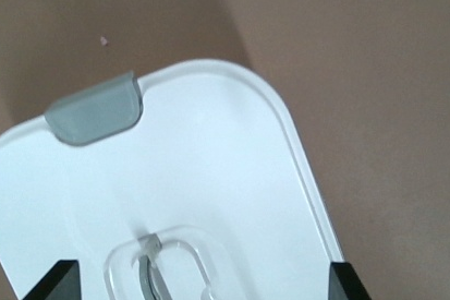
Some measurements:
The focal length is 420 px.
Input: Turning the picture a quarter turn counterclockwise, is the grey clip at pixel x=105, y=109 then below or above the lid?
Output: Below.
Input: With the camera turning leftward, would whatever is at the centre of the current view leave the shot earlier or later than the grey clip?
Output: Earlier.
